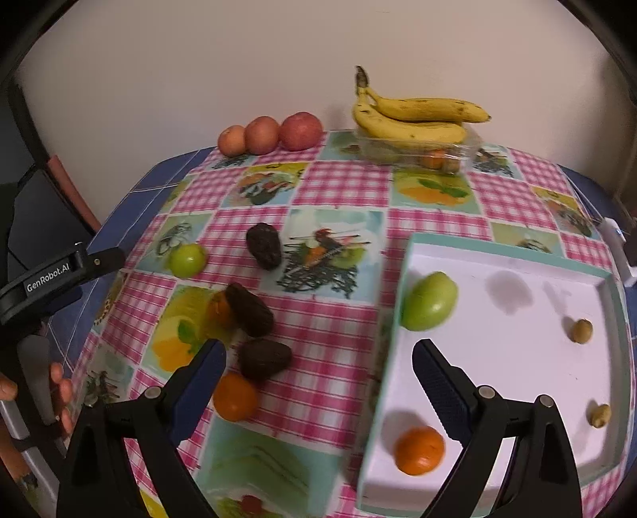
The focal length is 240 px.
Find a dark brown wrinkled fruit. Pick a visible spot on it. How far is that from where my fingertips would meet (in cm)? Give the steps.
Where the fingertips would meet: pixel (319, 341), depth ≈ 12.9 cm
Dark brown wrinkled fruit: pixel (251, 312), depth ≈ 18.8 cm
Forward = object depth - fingertip depth = 18.8 - 12.9 = 5.9 cm
Right of the fingertips ≈ -5.4 cm
Down from the fingertips ≈ -0.6 cm
Distance = √(forward² + right² + down²) = √(5.9² + (-5.4)² + (-0.6)²) = 8.0 cm
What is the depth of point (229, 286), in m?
0.187
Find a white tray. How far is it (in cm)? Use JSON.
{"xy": [518, 299], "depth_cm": 17.4}
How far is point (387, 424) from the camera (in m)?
0.148
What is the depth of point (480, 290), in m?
0.190
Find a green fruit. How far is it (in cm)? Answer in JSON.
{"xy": [432, 299], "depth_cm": 16.2}
